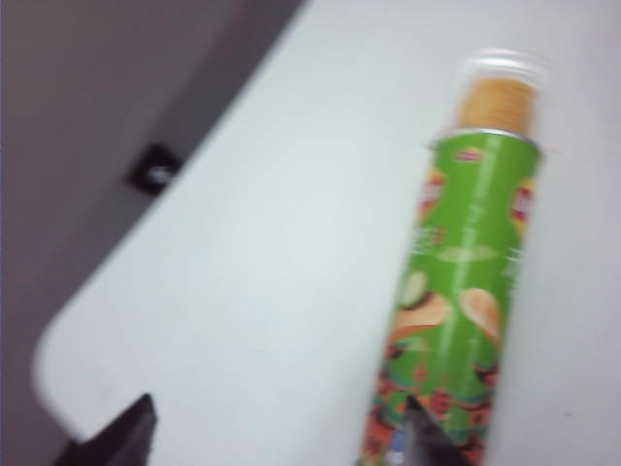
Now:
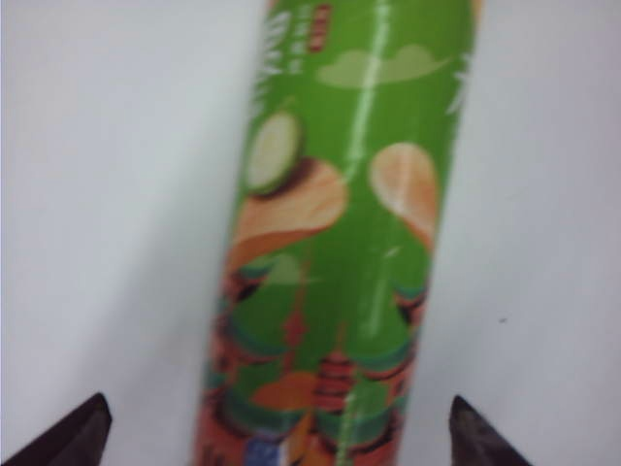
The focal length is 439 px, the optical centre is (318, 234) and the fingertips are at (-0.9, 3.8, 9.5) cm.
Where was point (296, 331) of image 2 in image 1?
[421, 375]
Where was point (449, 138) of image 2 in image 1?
[506, 288]
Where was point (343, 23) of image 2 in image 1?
[451, 235]
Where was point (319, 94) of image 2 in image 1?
[437, 264]
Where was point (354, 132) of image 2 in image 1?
[454, 281]
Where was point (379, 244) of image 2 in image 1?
[467, 336]
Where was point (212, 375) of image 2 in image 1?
[376, 398]
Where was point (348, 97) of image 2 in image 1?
[451, 266]
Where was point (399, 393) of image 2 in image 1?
[478, 423]
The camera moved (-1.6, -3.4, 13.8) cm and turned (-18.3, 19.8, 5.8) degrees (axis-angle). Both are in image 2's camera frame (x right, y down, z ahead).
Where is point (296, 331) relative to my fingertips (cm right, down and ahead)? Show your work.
Match in image 1: (421, 375)
Lens distortion: small
With the camera's turn undone = (421, 375) rotated by (18.3, -19.8, -5.8) degrees = (271, 225)
Parallax in y = 225 - 331 = -106 px
Pixels from centre = 225 - 234 = -9 px
Depth = (focal length * move down - pixels from centre * move ahead) / parallax = (439 * (-3.4) - (-9) * 13.8) / (-106) = (-1492.6 - (-124.2)) / (-106) = -1368.4 / (-106) = 12.9 cm
Right of the camera = (x - centre x) * depth / focal length = (296 - 318) * 12.9 / 439 = -0.6 cm
Down from the camera = (y - centre y) * depth / focal length = (331 - 234) * 12.9 / 439 = 2.9 cm
Offset = (right, down, depth) - fingertips = (-0.6, 2.9, 12.9) - (-0.9, 3.8, 9.5) = (0.3, -0.9, 3.4) cm
Between the fingers? no
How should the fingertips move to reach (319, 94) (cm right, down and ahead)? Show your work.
Match in image 1: (437, 264)
Lens distortion: too large to triangulate
Estimated depth: about 12.3 cm
Right of the camera = (x - centre x) * depth / focal length = (319 - 318) * 12.3 / 439 = 0.0 cm
Down from the camera = (y - centre y) * depth / focal length = (94 - 234) * 12.3 / 439 = -3.9 cm
Offset = (right, down, depth) - fingertips = (0.0, -3.9, 12.3) - (-0.9, 3.8, 9.5) = (0.9, -7.7, 2.8) cm
Between the fingers? no
